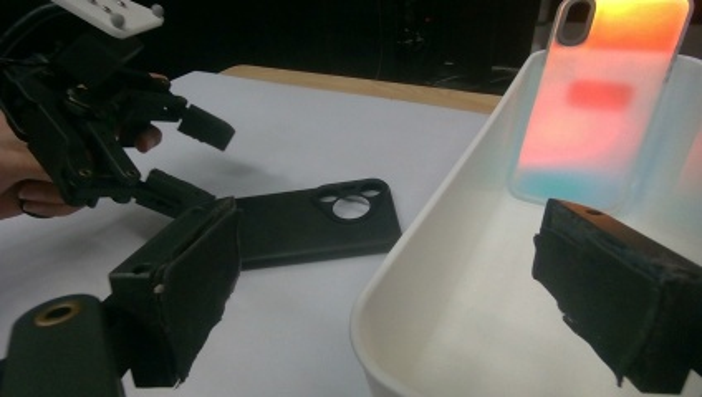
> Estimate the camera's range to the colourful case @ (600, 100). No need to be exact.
roughly 240 millimetres
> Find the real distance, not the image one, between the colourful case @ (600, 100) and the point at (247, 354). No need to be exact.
roughly 277 millimetres
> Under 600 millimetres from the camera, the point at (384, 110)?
yes
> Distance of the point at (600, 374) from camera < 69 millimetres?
no
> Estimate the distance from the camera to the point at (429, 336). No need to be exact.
roughly 190 millimetres
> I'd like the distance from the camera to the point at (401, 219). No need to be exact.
roughly 277 millimetres
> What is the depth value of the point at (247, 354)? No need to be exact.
roughly 204 millimetres
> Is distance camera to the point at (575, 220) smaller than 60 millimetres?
no
